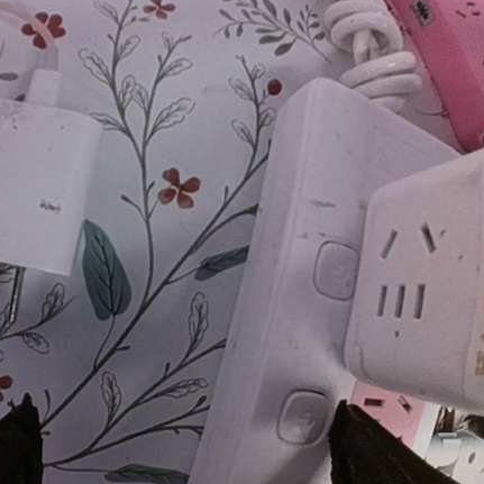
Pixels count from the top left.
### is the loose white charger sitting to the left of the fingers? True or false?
True

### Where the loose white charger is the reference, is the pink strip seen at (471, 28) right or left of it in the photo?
Right

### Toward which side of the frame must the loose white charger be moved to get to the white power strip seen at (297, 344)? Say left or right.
Right

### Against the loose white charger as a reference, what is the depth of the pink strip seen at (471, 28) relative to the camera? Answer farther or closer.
Farther

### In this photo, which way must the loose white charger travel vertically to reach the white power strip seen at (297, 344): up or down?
Down

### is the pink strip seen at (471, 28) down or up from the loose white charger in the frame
Up

